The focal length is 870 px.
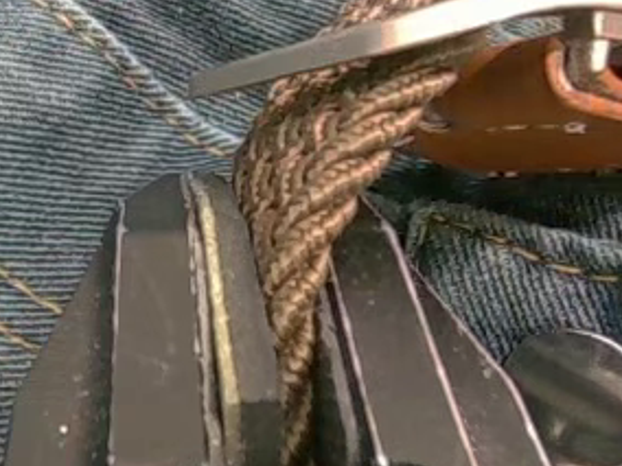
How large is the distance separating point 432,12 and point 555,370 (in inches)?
1.53

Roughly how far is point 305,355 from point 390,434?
10 millimetres

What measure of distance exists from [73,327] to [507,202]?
5.9 cm

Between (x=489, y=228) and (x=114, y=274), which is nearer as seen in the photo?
(x=114, y=274)

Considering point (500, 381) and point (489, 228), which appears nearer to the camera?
point (500, 381)

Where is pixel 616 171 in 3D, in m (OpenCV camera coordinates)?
(0.033, -0.007, 0.097)

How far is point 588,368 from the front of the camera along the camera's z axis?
85mm

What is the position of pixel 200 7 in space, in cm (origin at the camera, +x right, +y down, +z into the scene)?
(-1.5, -3.0, 11.3)

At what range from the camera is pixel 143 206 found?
0.242ft

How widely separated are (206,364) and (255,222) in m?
0.015

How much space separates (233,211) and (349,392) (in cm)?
2.0

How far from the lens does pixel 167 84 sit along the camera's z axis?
0.357 feet

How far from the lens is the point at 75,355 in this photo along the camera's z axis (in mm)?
64

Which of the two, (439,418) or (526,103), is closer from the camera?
(439,418)

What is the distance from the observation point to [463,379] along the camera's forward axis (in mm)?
65

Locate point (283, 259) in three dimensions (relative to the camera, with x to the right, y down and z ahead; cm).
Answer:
(-0.2, 0.2, 6.9)

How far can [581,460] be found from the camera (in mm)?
86

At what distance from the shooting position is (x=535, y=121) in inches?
3.38

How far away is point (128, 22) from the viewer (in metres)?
0.110

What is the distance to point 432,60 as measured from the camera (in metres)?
0.070

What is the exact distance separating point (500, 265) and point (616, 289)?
0.012m
